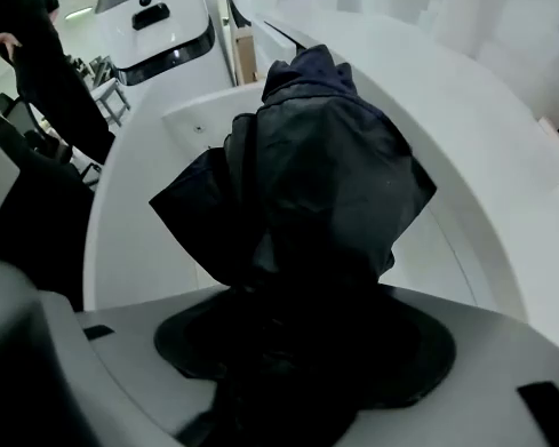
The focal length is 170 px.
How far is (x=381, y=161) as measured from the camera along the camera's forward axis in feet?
0.249

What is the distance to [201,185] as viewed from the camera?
0.311 feet

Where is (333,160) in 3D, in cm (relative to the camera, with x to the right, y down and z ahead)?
(2.5, -3.0, 7.6)

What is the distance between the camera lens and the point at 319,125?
7.3cm

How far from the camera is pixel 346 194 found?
0.078 meters

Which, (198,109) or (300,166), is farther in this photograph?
(198,109)

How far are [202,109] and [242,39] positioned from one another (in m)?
0.530

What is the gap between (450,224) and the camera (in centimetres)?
6.6

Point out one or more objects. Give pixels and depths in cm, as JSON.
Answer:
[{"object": "black folded umbrella", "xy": [309, 165], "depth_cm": 7.8}]

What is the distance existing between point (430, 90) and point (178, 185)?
0.661 feet

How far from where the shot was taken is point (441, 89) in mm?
84

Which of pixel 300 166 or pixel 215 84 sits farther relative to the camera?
pixel 215 84

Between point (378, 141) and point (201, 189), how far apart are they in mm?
101

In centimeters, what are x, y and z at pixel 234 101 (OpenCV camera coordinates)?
(-5.4, -13.2, 16.3)

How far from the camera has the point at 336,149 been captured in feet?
0.245

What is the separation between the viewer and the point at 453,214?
0.062 m

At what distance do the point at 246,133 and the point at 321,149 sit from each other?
0.142ft

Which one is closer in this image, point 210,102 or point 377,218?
point 377,218
